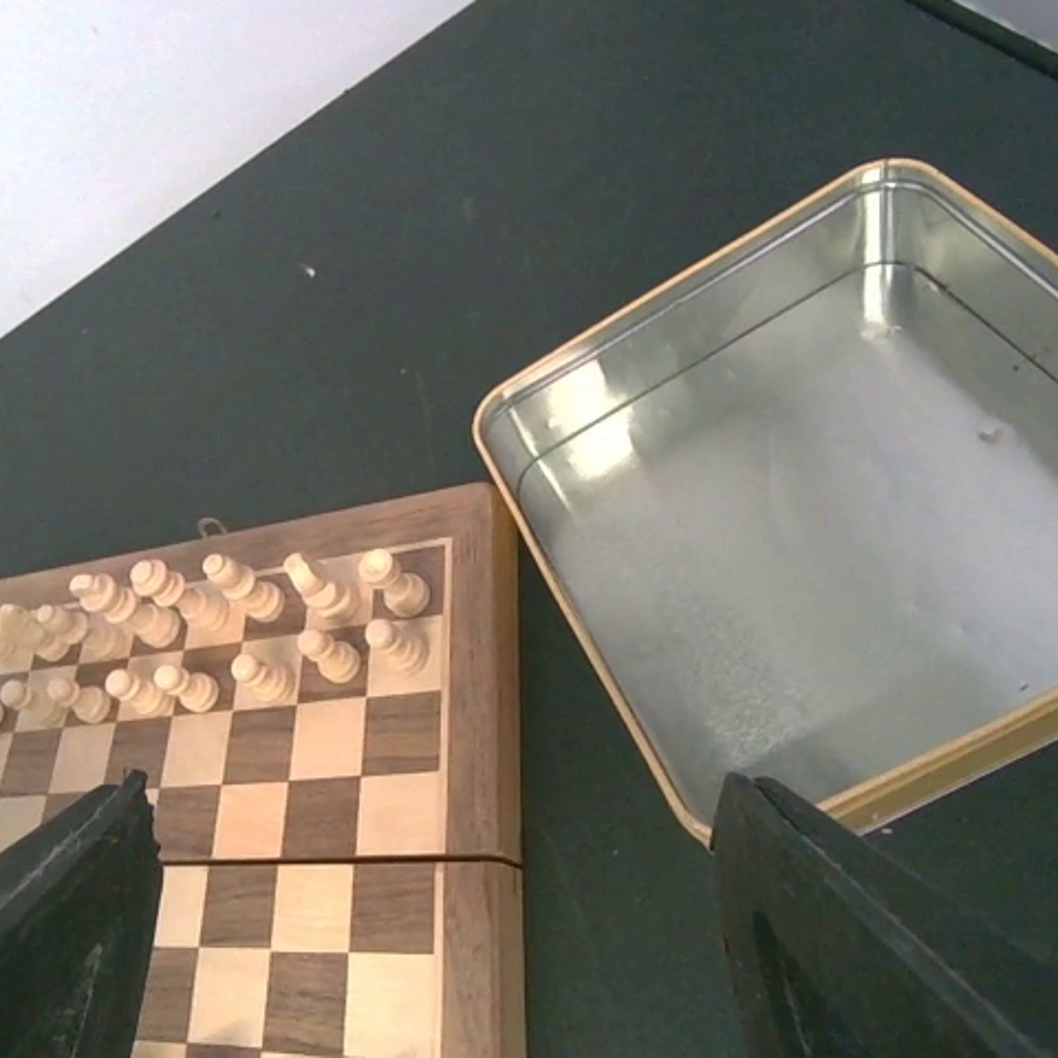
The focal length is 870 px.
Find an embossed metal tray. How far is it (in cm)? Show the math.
Pixel: (812, 490)
Endpoints: (728, 247), (1008, 760)
Size in pixels = sqrt((1008 - 728)^2 + (760 - 247)^2) = 584 px
Actual size ≈ 19.2 cm
Depth = focal length * actual size / size in pixels = 870 * 19.2 / 584 = 28.6 cm
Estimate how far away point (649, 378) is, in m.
0.350
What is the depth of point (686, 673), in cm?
30.3
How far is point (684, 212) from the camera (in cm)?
40.1
